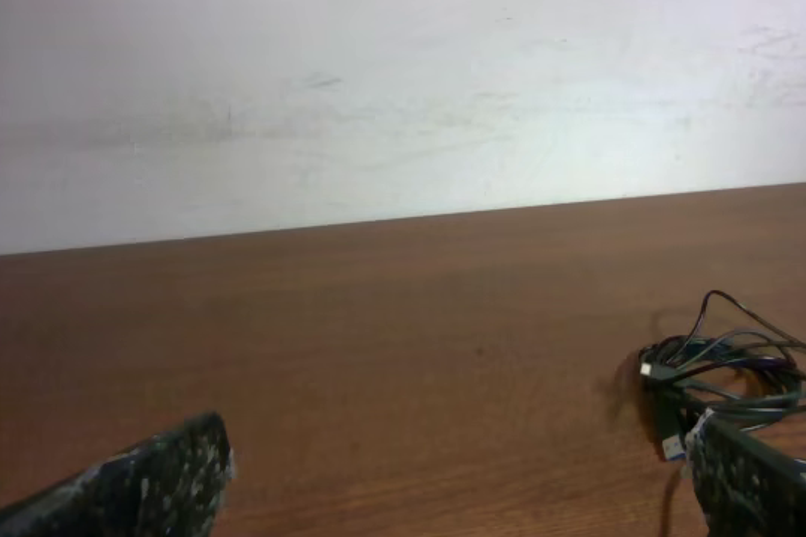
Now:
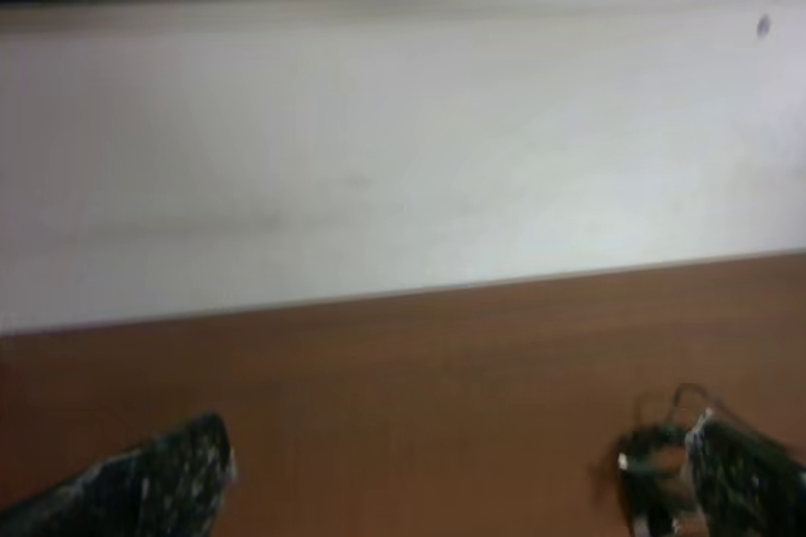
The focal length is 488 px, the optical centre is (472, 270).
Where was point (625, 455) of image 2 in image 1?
[649, 363]
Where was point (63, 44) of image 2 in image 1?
out of view
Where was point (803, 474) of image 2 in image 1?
on the gripper
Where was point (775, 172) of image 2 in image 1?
[795, 87]
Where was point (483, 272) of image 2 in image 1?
[471, 199]
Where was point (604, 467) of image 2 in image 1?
[620, 384]
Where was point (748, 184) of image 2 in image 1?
[766, 100]
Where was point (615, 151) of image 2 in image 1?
[620, 54]
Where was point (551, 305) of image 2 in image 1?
[548, 230]
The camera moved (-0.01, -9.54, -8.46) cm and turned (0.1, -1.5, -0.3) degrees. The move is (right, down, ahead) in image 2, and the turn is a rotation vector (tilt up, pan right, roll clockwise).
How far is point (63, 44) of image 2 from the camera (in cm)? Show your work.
Match in image 1: out of view, so can't triangulate
Depth ≈ 51.4 cm
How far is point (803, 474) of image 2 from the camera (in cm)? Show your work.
Match in image 1: it moves with the camera, so can't triangulate
Depth ≈ 7.1 cm
